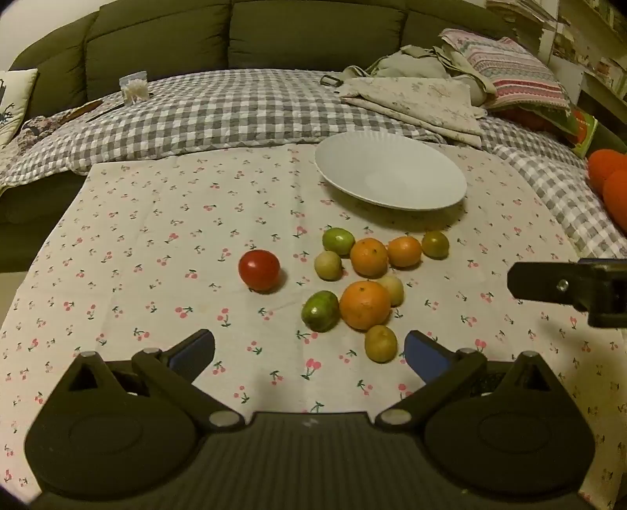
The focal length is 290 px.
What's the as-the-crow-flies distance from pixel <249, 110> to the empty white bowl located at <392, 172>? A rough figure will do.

Around 271 mm.

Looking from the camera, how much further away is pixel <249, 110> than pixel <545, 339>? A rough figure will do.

Around 230 mm.

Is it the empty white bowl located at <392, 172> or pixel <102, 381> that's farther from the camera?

The empty white bowl located at <392, 172>.

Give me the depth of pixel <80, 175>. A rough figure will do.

Around 430 mm.

